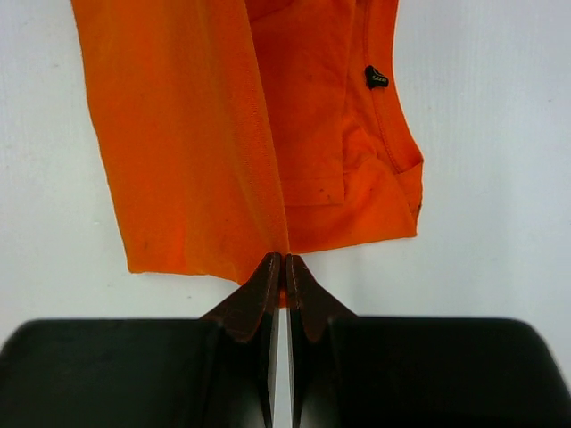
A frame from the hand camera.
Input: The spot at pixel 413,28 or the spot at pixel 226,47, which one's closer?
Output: spot at pixel 226,47
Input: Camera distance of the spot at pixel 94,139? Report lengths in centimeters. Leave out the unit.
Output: 28.3
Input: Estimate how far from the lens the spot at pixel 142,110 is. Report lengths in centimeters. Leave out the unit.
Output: 26.1
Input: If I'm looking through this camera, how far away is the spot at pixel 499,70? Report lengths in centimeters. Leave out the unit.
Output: 26.9
